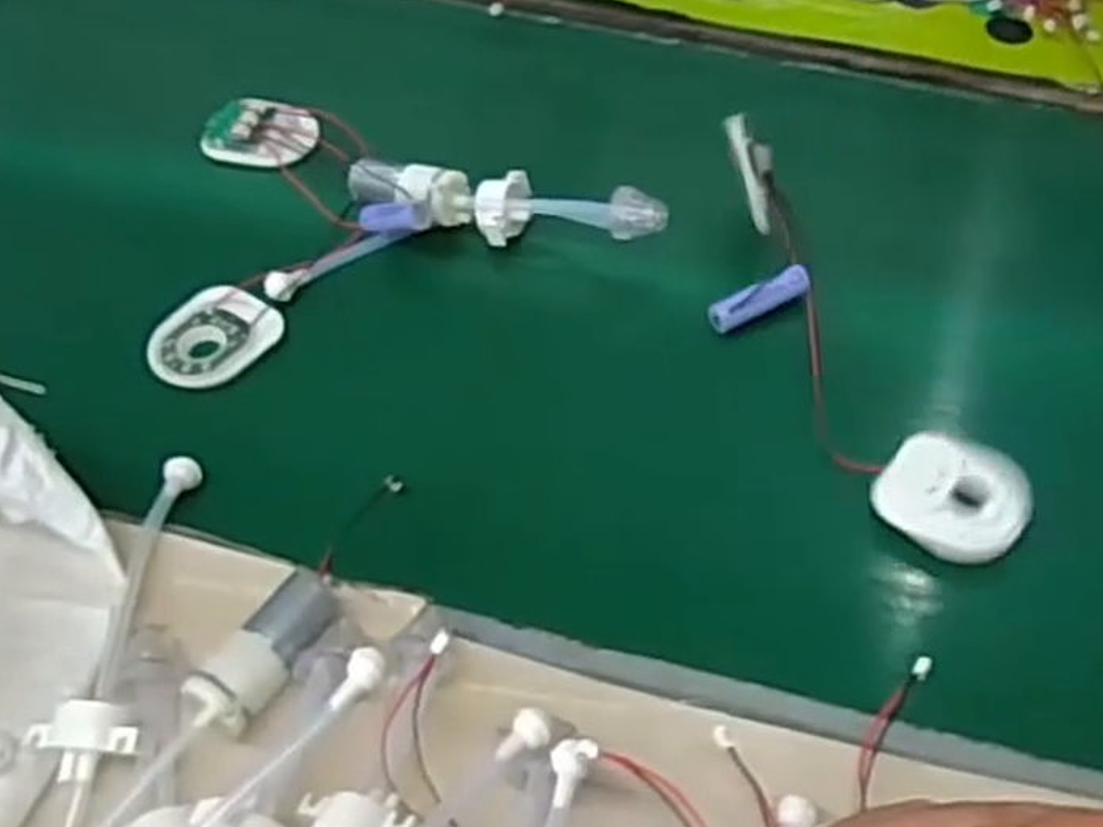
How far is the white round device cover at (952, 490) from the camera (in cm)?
48.9
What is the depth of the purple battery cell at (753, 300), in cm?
56.3
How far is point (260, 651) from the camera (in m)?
0.417
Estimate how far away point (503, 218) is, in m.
0.566
